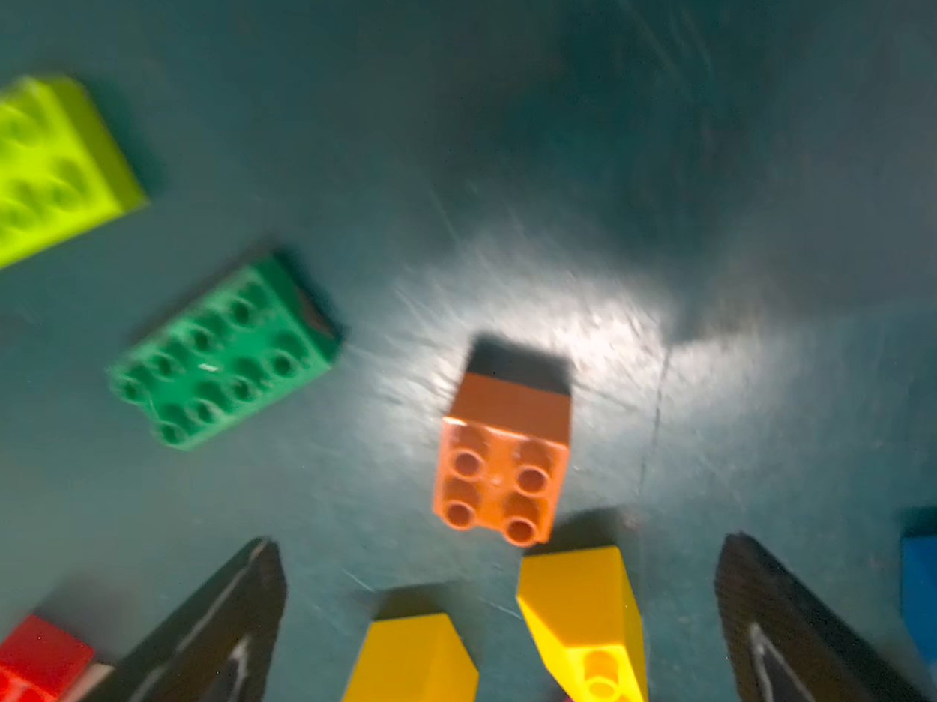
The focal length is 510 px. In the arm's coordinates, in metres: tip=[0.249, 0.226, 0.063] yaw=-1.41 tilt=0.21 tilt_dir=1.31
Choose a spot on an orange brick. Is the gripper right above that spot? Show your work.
Orange brick: at (501, 466)
Spot straight below the gripper: (516, 446)
Gap right in the picture: about -0.003 m
Gap up in the picture: about -0.007 m
Picture right, in the arm's axes = (cos(yaw), sin(yaw)) = (cos(-1.41), sin(-1.41)) = (0.160, -0.987)
Picture up, in the arm's axes = (-sin(yaw), cos(yaw)) = (0.987, 0.160)
Move = gap right * picture right + gap up * picture up = -0.003 * (0.160, -0.987) + (-0.007) * (0.987, 0.160) = (-0.007, 0.002) m
New position = tip + move = (0.249, 0.226) + (-0.007, 0.002) = (0.242, 0.228) m
Distance to move = sqrt((-0.007)^2 + 0.002^2) = 0.007 m
Lined up (within 0.02 m)? 0.007 < 0.02, so yes
